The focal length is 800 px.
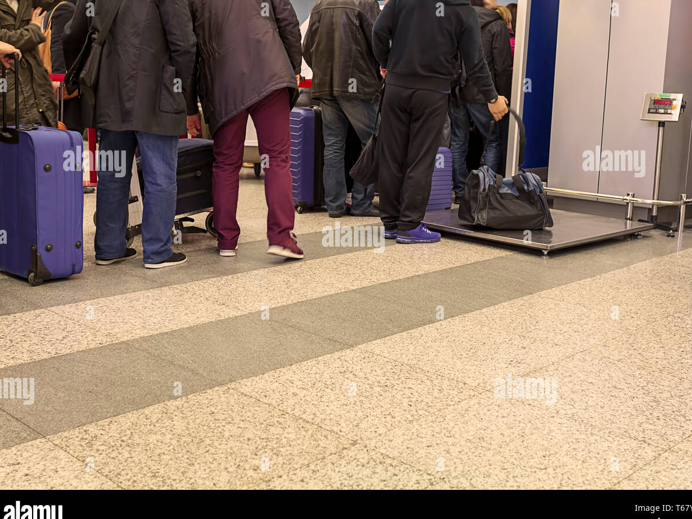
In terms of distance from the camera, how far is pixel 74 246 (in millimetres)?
3915

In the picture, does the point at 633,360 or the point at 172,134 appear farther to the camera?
the point at 172,134

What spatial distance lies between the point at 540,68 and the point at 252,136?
292cm

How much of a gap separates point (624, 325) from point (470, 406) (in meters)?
1.22

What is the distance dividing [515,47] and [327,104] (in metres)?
1.63

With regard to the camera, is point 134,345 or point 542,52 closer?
point 134,345

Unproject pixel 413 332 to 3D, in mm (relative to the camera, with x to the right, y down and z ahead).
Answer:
(273, 293, 3240)

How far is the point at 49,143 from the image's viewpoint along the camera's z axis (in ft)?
12.3

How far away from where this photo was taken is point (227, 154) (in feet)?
14.6

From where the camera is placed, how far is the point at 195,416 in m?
2.38

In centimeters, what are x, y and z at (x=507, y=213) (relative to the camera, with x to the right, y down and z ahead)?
(102, -29, 508)

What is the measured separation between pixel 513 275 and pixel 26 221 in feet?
8.09

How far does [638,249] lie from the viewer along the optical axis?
199 inches

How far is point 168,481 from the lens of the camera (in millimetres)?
1972

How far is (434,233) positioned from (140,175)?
6.14ft

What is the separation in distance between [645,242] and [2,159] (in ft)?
12.9

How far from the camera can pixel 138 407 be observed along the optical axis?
244 cm

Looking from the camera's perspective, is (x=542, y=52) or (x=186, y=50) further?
(x=542, y=52)

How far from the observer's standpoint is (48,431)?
2266mm

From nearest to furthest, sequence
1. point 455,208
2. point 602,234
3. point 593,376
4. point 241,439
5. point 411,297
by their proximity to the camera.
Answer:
1. point 241,439
2. point 593,376
3. point 411,297
4. point 602,234
5. point 455,208

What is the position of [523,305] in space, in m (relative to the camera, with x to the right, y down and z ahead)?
(0.81, 0.21, 3.67)

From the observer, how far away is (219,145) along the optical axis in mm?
4440

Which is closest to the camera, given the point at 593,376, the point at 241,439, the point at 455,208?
the point at 241,439
